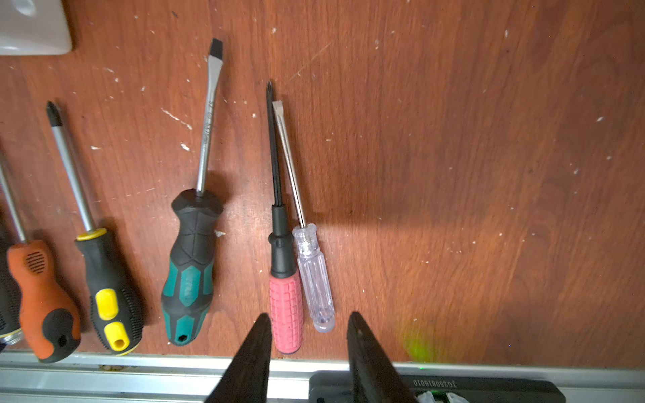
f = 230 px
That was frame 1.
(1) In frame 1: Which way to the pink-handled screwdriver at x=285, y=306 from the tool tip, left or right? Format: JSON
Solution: {"value": "left"}
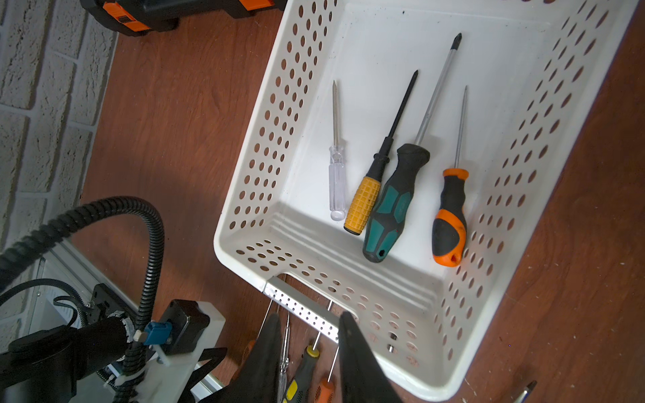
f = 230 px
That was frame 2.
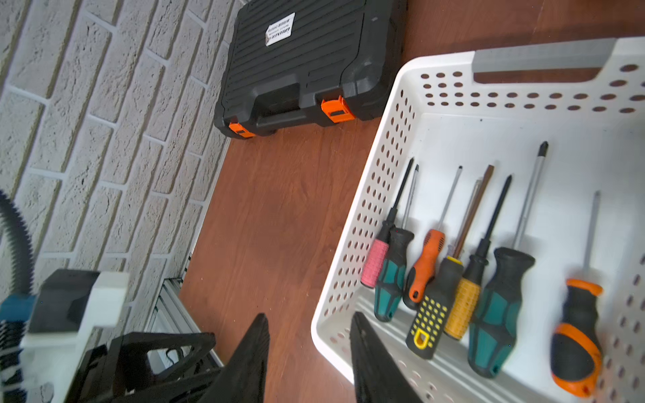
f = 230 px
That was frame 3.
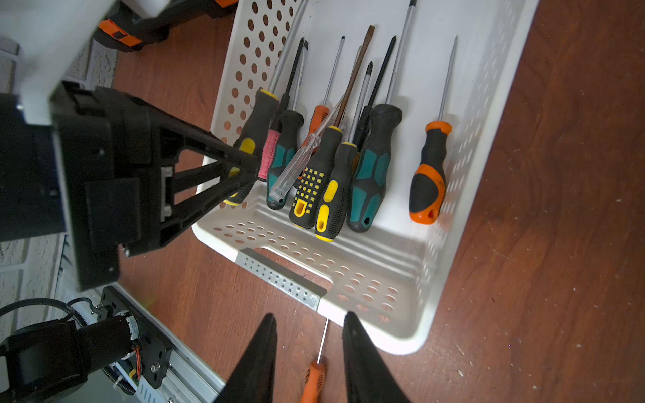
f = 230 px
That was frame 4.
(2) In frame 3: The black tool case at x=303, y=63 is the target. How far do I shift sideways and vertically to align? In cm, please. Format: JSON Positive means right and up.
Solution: {"right_cm": -0.6, "up_cm": 10.3}
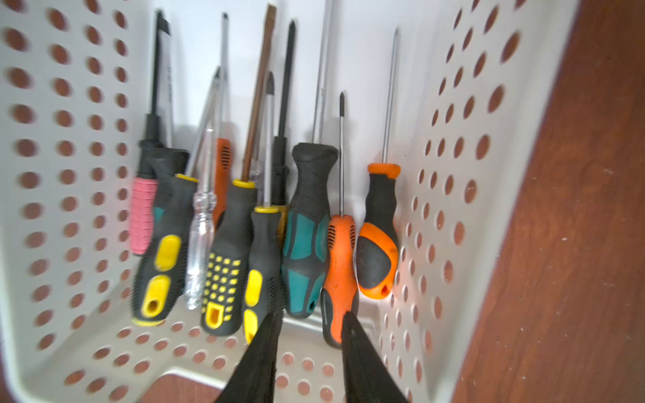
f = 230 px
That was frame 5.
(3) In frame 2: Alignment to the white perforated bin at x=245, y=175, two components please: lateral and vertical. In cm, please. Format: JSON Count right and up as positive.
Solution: {"right_cm": -5.9, "up_cm": 0.9}
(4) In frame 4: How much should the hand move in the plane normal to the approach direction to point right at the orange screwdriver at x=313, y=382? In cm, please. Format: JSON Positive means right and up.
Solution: {"right_cm": 0.5, "up_cm": -17.0}
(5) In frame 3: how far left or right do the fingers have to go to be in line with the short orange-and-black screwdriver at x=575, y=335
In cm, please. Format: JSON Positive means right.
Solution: {"right_cm": 20.5}
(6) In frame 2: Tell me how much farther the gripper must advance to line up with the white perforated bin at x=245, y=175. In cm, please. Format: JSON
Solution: {"value_cm": 13.6}
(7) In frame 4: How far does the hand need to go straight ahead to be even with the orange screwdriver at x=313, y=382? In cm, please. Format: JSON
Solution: {"value_cm": 6.2}
